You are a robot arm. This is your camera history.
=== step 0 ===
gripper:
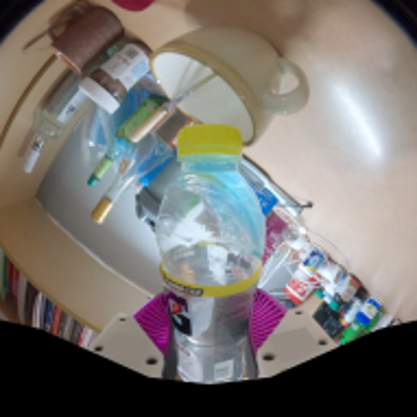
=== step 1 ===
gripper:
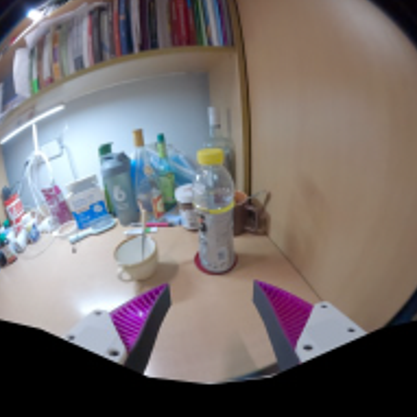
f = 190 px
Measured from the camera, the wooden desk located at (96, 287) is 0.346 m away.
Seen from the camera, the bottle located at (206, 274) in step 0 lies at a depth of 0.088 m.
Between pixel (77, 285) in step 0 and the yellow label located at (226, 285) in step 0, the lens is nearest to the yellow label located at (226, 285) in step 0.
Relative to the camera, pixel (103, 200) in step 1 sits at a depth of 0.587 m.
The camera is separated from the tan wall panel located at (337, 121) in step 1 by 0.195 m.
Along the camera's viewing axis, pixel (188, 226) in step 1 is 0.516 m out.
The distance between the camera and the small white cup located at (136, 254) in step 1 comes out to 0.401 m.
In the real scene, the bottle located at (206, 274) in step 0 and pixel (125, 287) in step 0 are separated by 0.534 m, point to point.
